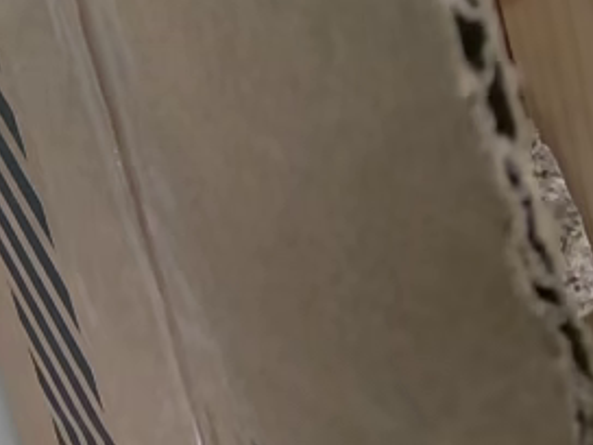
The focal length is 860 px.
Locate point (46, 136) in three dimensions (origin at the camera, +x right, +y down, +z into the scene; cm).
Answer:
(-3.8, -1.3, 12.8)

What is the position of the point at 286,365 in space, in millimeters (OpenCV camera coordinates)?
(-1, 11, 68)

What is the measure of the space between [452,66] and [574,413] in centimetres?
1.7

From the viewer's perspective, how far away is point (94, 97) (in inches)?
4.35

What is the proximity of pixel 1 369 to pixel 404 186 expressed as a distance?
178 millimetres

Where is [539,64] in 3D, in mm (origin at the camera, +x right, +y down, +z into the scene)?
(75, -49, 294)

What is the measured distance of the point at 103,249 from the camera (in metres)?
0.122

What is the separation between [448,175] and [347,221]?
1.1 centimetres

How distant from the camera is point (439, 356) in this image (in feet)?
0.159

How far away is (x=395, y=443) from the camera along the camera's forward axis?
0.056 metres

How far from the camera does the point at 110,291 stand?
0.125 meters

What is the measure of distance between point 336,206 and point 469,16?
0.017 meters

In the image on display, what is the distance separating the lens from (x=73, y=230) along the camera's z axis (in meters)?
0.131

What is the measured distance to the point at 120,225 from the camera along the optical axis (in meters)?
0.114

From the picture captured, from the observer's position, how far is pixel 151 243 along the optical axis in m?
0.108

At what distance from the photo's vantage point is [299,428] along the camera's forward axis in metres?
0.070
